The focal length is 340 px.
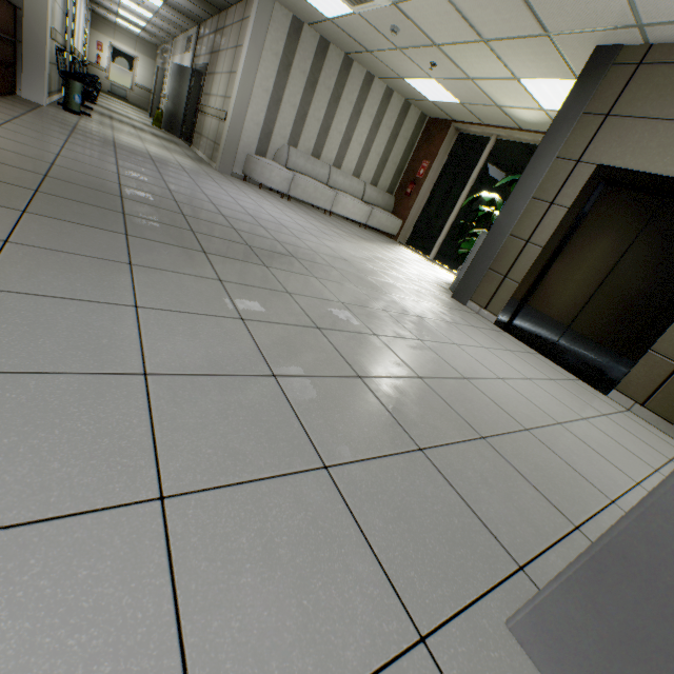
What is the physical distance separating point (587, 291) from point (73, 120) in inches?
320

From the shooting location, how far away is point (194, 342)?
1.47 m

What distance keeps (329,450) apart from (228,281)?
1.44 metres

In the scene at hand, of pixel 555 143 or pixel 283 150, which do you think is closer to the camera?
pixel 555 143

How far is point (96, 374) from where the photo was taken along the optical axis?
1.10m

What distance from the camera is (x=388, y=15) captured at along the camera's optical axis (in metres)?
5.22

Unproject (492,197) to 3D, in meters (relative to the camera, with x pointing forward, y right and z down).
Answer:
(6.42, 2.96, -2.66)

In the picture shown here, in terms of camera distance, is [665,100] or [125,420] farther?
[665,100]

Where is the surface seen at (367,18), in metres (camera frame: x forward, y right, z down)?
(5.60, 0.50, -5.29)

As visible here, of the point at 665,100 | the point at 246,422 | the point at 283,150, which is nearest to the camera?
the point at 246,422

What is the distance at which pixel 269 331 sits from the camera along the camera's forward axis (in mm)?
1836

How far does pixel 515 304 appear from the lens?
4391 mm

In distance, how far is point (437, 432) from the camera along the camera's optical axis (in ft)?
5.30

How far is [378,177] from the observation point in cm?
962

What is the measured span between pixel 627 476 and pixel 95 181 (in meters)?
4.61

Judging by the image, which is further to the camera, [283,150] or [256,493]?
[283,150]

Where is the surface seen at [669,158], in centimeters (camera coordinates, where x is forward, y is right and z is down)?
(335, 330, -177)

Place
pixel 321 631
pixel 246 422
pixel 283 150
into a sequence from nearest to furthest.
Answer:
pixel 321 631 → pixel 246 422 → pixel 283 150

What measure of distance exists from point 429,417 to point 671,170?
386cm

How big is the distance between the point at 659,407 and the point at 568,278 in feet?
5.37

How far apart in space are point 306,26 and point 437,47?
10.4ft

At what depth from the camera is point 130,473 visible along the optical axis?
2.82 feet

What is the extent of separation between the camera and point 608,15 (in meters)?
3.42
